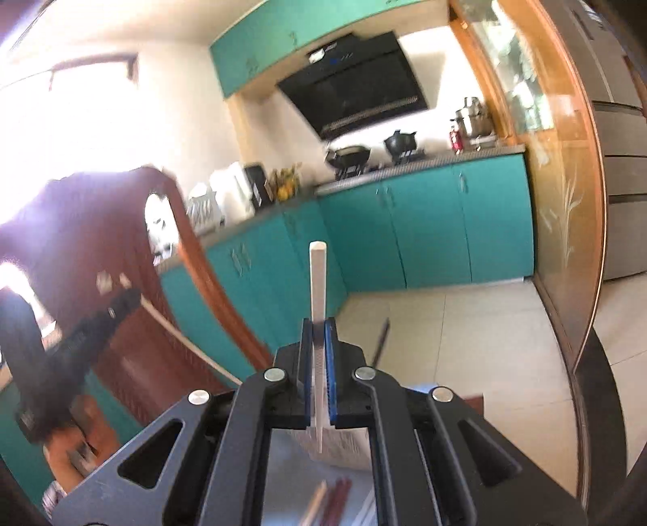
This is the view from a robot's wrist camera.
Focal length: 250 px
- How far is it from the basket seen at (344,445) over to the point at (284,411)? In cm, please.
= 27.4
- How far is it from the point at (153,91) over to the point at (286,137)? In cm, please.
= 119.7
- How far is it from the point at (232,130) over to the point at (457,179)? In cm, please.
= 159.2
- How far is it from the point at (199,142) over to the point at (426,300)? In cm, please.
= 176.7
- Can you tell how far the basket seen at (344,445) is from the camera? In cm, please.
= 25.9
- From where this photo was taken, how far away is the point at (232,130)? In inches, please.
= 64.3
